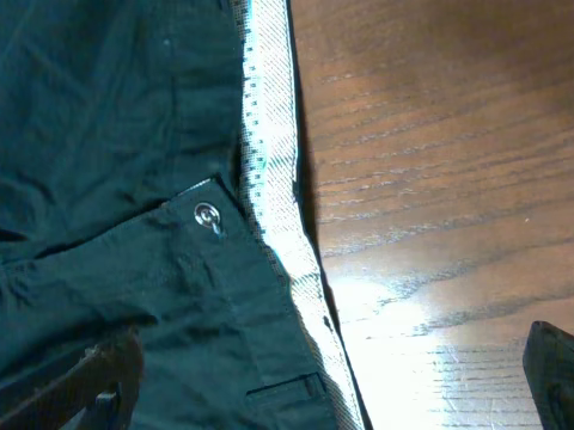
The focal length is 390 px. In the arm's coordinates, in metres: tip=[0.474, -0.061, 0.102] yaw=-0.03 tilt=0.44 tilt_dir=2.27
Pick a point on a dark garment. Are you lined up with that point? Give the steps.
Dark garment: pixel (96, 83)
Going straight down, the gripper lands at: (395, 260)
Offset right in the picture ≈ -0.186 m
Offset up in the picture ≈ 0.099 m
Picture right, in the arm's axes = (cos(yaw), sin(yaw)) = (cos(-0.03), sin(-0.03)) = (1.000, -0.030)
Picture up, in the arm's axes = (-sin(yaw), cos(yaw)) = (0.030, 1.000)
Move = offset right · picture right + offset up · picture up = -0.186 · (1.000, -0.030) + 0.099 · (0.030, 1.000) = (-0.183, 0.105) m
Target = tip + move = (0.474, -0.061) + (-0.183, 0.105) = (0.291, 0.044) m
Length of the move = √((-0.183)² + 0.105²) = 0.211 m
Lined up (within 0.02 m)? 0.211 ≥ 0.02, so no
